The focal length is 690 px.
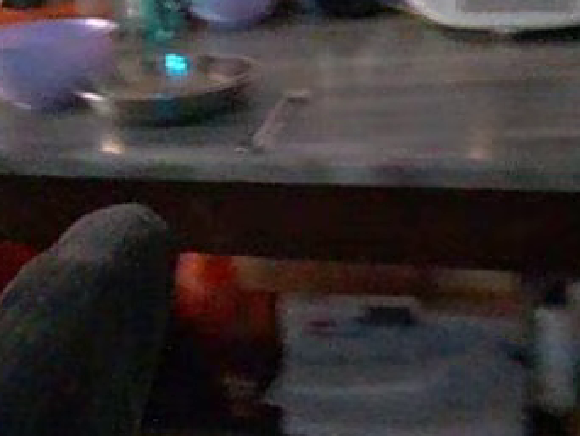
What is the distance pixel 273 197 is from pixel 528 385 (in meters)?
0.61

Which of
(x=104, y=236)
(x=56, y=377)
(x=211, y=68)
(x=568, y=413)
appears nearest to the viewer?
(x=56, y=377)

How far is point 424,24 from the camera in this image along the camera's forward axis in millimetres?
882

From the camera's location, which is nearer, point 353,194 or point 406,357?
point 353,194

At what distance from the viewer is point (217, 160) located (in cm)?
49.0

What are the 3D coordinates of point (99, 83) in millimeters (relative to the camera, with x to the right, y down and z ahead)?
(-171, -121, 631)

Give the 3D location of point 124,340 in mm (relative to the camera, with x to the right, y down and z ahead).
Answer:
(-19, 14, 82)

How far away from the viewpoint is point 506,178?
434 millimetres

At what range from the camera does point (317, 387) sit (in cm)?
94.9

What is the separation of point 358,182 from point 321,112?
0.396 ft

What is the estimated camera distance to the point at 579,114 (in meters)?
0.51

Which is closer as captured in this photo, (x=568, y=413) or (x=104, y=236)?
(x=104, y=236)

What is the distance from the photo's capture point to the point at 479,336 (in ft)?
3.29

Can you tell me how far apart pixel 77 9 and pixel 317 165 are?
75.4 cm

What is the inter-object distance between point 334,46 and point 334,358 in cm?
45.0

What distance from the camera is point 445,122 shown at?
517 mm

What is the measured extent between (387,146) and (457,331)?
60.9 centimetres

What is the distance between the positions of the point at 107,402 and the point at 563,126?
47.4 cm

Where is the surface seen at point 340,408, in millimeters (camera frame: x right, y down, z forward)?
(68, 254, 921)

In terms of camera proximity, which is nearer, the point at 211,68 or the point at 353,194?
the point at 353,194

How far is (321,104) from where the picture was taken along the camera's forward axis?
59.0cm

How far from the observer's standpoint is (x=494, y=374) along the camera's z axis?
936 millimetres

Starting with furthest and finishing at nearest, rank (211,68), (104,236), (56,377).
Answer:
1. (211,68)
2. (104,236)
3. (56,377)
